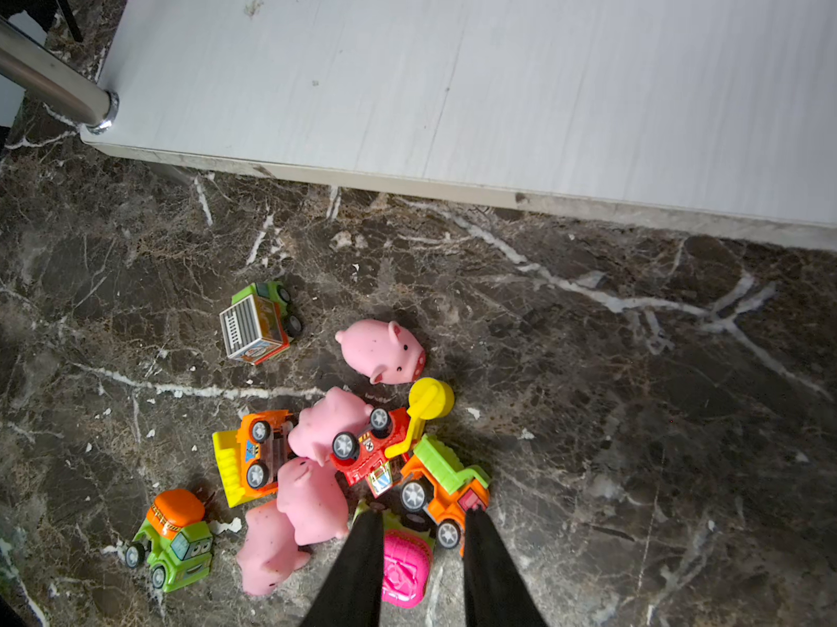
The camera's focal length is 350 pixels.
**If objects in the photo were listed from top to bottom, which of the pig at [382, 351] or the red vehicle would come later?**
the red vehicle

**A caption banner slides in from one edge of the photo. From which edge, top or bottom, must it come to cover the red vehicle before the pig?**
bottom

